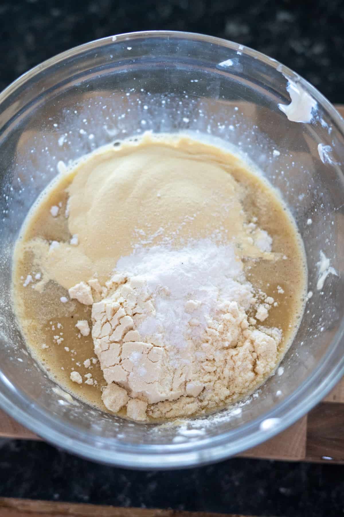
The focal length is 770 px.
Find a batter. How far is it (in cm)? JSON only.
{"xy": [159, 232], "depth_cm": 41.4}
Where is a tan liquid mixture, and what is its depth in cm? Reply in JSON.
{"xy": [147, 218], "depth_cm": 41.7}
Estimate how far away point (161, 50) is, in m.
0.423
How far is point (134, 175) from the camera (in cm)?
42.5
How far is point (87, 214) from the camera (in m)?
0.421
